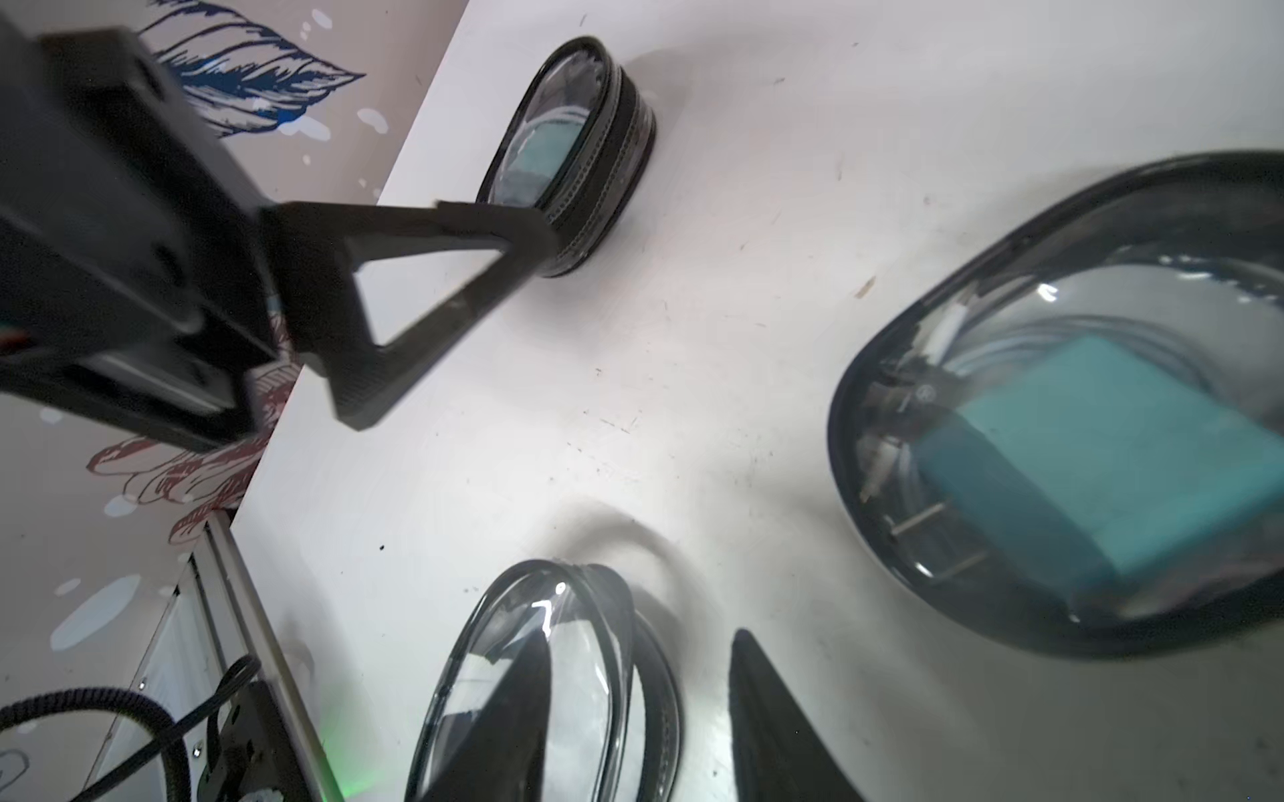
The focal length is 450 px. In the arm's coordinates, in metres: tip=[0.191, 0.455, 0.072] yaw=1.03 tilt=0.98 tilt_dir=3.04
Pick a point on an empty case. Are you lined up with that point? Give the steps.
Empty case: at (590, 667)
Going straight down, the gripper lands at: (743, 635)
Gap right in the picture ≈ -0.038 m
Gap up in the picture ≈ -0.008 m
Picture right, in the arm's axes = (cos(yaw), sin(yaw)) = (cos(1.03), sin(1.03)) = (0.515, 0.857)
Picture up, in the arm's axes = (-sin(yaw), cos(yaw)) = (-0.857, 0.515)
Move = gap right * picture right + gap up * picture up = -0.038 * (0.515, 0.857) + (-0.008) * (-0.857, 0.515) = (-0.013, -0.037) m
Goal = tip + move = (0.191, 0.455) + (-0.013, -0.037) = (0.178, 0.418) m
Length of the move = sqrt((-0.013)^2 + (-0.037)^2) = 0.039 m
Lined up (within 0.02 m)? 0.039 >= 0.02, so no
